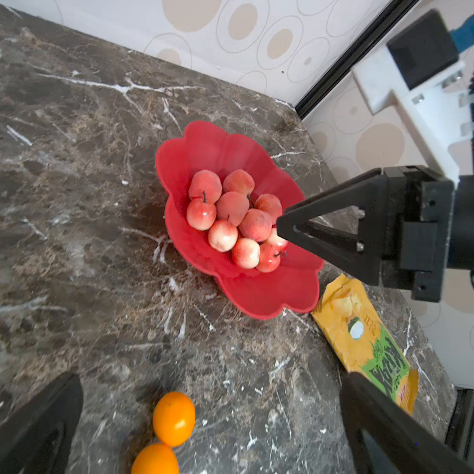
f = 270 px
> Would a block dropped immediately to the image-right of the marble crowd the space between the marble and the small orange fruit seen at (x=175, y=409)?
Yes.
> Sweeping your eyes left to right across the picture, which one do you see second, the small orange fruit seen at (x=175, y=409) or the marble?
The small orange fruit.
